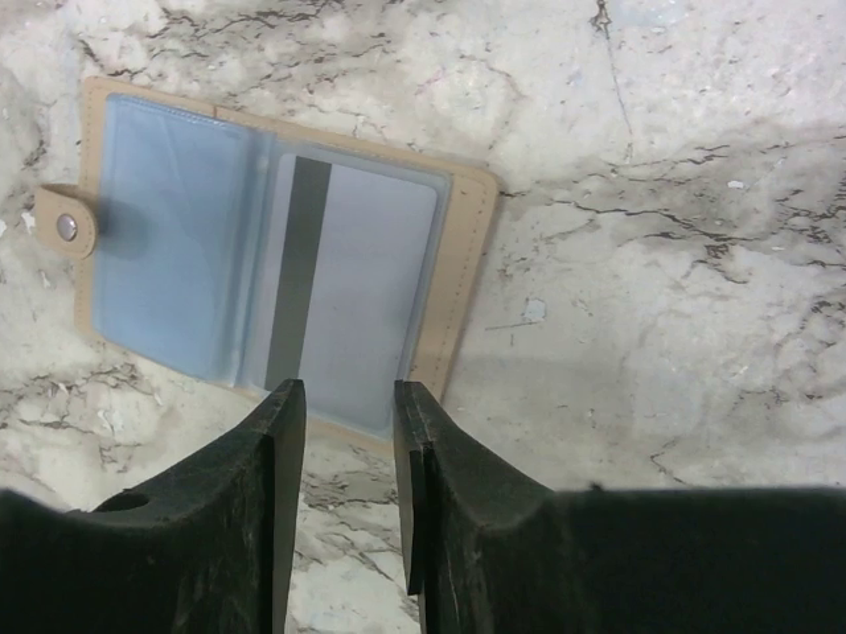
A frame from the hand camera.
- Gripper needs to go left or right to reach the strap?
- Left, I think.
- Quick one: lateral offset from the jaws to the card holder at x=276, y=241?
- My estimate is 1.1 inches to the left.
- In the approach direction, what's the distance between the fingertips and the strap?
- Close to 3.2 inches.
- how far away is the card holder at x=276, y=241 from the camera in this shot
- Estimated at 8.0 inches.
